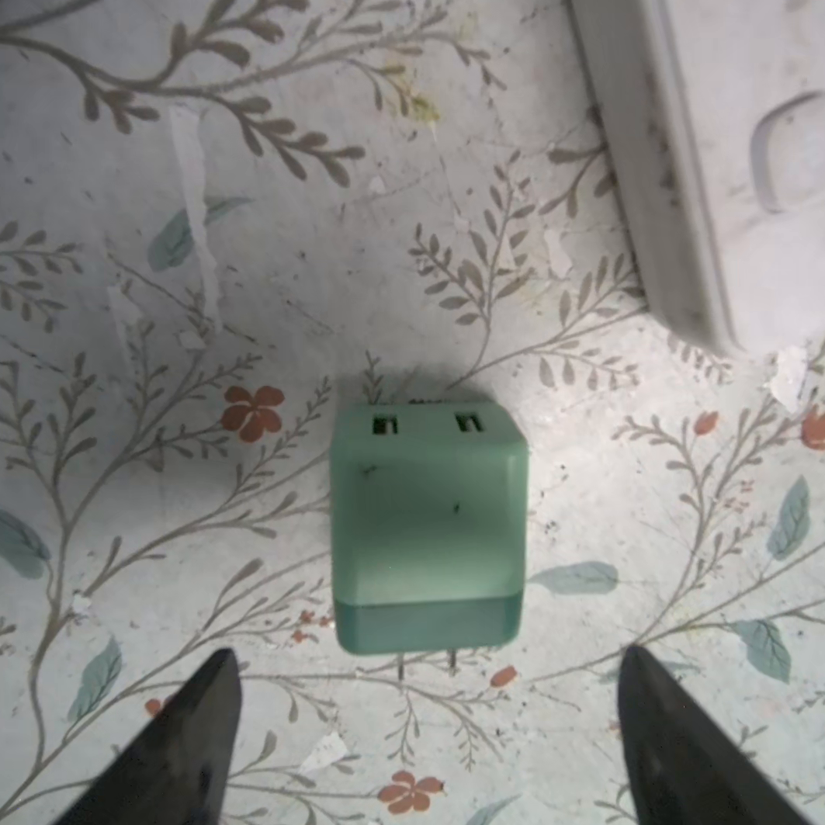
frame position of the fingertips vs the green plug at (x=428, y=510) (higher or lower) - Lower.
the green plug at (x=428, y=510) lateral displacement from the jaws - Right: 0.1 centimeters.
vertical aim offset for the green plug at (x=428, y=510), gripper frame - Up: 2.1 centimeters.
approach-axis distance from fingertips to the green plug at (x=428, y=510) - 1.9 centimeters.
